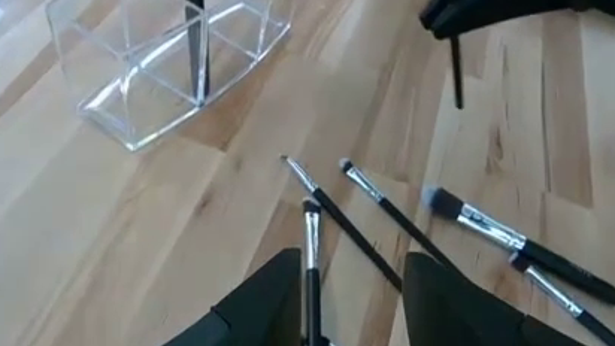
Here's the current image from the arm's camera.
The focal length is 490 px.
farther of the point at (562, 117) and the point at (135, 124)	The point at (562, 117).
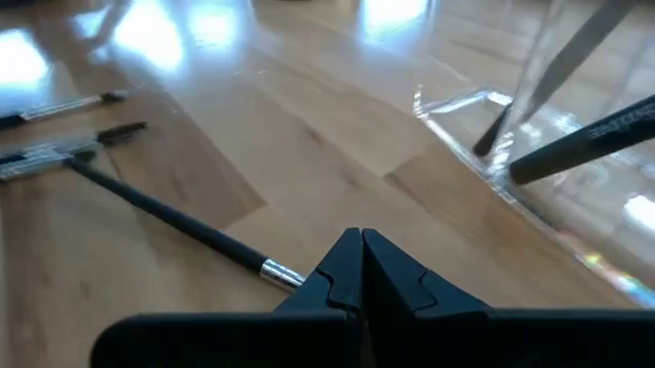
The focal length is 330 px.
farther of the point at (125, 348) and the point at (428, 285)	The point at (428, 285).
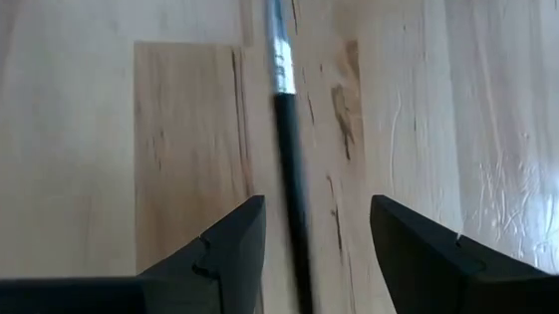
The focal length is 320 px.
farther of the point at (45, 154) and the point at (514, 30)	The point at (514, 30).
